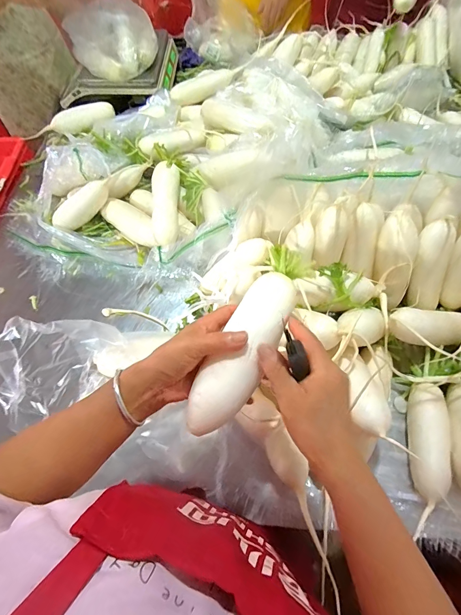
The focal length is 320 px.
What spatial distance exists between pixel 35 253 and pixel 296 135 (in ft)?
1.913

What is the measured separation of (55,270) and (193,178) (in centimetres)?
36.1

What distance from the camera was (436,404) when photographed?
50.1 cm

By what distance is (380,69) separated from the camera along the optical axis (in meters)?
1.050

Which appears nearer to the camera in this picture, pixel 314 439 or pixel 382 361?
pixel 314 439

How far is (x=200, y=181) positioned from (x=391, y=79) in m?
0.753

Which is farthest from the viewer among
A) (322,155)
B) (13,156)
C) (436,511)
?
(13,156)

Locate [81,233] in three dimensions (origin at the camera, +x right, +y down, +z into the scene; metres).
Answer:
(-0.347, -0.172, 0.752)

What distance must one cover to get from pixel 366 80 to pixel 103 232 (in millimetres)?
847

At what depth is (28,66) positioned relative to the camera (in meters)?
0.933

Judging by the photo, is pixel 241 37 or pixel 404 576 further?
pixel 241 37

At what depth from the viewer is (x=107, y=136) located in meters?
0.759

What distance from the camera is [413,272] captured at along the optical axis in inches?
22.40

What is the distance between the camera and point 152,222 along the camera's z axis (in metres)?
0.665

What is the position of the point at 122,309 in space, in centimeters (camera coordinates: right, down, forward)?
(-22.1, 0.4, 66.1)

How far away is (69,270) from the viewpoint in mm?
703

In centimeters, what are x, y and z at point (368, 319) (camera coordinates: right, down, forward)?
(21.4, 1.9, 50.1)

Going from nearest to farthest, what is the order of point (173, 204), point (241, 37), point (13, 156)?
point (173, 204), point (13, 156), point (241, 37)

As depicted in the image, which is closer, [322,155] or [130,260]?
[130,260]

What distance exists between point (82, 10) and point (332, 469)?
127.4cm

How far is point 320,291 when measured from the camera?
50.7 cm

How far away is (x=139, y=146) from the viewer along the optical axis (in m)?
0.755

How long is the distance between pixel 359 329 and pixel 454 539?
293 mm
